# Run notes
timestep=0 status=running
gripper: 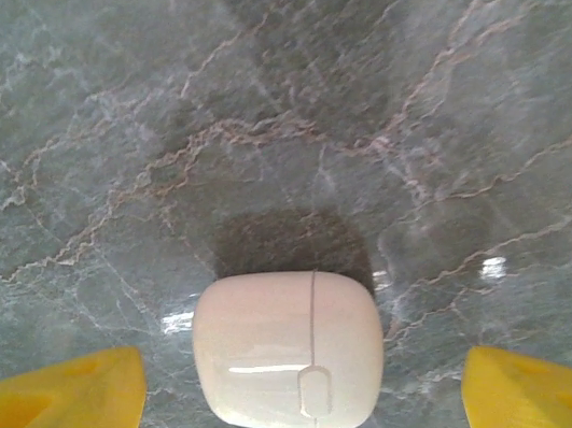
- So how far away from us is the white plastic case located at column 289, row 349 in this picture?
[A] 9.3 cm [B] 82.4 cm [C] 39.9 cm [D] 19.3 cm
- A
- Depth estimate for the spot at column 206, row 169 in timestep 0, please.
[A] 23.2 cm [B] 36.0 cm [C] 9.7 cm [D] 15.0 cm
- C
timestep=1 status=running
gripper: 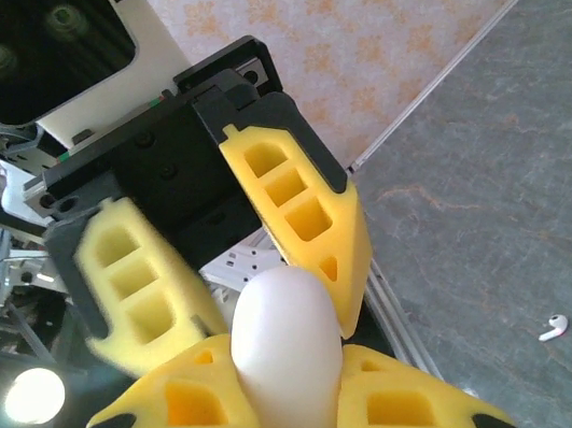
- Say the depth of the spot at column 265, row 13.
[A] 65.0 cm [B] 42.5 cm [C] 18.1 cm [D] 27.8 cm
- A
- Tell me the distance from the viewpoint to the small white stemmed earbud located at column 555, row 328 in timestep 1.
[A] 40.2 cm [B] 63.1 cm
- A
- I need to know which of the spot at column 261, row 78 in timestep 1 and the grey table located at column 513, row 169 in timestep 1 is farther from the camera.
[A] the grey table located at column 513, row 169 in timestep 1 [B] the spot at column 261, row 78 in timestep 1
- A
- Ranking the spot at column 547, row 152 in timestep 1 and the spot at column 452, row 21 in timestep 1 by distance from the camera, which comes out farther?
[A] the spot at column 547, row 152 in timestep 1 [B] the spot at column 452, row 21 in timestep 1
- B
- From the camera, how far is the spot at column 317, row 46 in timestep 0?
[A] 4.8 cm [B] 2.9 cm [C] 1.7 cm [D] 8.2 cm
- D
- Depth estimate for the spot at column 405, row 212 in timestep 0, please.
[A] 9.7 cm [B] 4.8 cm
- A
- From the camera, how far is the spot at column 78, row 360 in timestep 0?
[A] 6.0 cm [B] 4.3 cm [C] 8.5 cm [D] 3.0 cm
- C
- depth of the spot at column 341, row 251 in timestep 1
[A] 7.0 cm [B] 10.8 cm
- B
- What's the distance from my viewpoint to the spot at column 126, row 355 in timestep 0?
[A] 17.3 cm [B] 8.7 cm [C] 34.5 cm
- B
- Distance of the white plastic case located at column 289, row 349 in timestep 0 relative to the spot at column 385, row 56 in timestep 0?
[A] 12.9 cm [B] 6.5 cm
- B
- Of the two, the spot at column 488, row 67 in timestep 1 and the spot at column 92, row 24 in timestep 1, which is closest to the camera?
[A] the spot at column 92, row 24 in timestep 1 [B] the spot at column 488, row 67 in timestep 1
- A
